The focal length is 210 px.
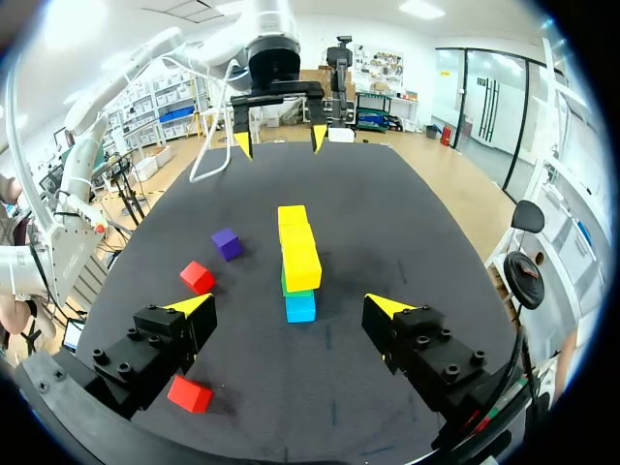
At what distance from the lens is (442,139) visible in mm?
3190

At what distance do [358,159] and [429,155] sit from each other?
9.443 ft

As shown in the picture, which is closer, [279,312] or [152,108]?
[279,312]

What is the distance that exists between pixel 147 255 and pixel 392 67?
4.700 m

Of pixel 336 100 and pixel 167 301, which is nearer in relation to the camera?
pixel 167 301

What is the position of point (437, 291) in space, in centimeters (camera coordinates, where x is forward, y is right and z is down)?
(22.6, 19.4, 9.0)

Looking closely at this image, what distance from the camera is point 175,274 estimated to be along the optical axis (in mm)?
263

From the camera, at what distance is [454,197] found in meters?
1.686

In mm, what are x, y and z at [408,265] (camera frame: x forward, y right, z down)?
(265, 162, 58)

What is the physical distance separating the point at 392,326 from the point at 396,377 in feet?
0.524

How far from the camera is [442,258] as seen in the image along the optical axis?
268 millimetres

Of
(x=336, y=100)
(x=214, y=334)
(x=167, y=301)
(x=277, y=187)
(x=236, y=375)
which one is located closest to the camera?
(x=236, y=375)

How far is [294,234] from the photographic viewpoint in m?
0.195

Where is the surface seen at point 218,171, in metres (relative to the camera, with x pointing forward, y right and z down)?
(0.509, -0.211, -0.145)

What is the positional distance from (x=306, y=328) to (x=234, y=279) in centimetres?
11.6

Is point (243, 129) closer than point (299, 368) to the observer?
No

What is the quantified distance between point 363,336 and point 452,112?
474.9 cm

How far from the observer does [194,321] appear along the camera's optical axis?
0.075 m

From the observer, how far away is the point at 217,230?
338 millimetres

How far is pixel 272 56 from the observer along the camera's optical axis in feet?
0.608

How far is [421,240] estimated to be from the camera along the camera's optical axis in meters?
0.300

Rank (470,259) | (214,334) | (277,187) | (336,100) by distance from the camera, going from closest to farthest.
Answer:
(214,334)
(470,259)
(277,187)
(336,100)

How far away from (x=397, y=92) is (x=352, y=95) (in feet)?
4.181
